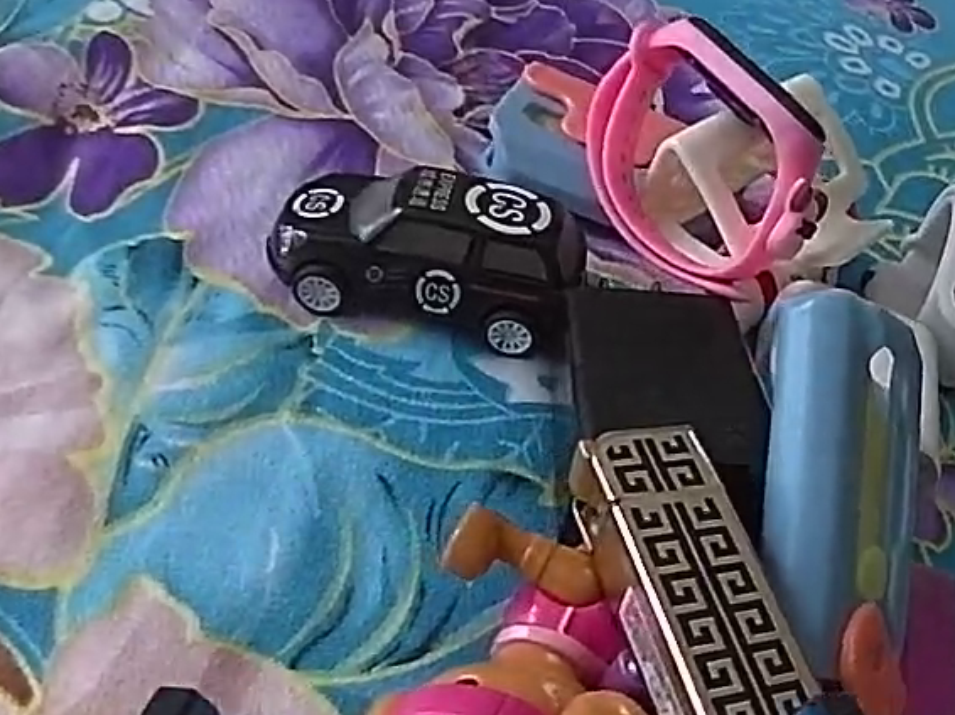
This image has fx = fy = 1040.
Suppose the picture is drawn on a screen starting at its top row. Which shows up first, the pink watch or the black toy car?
the pink watch
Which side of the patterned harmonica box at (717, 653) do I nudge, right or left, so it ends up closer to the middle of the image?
right
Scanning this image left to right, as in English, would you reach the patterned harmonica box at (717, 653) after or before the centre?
after
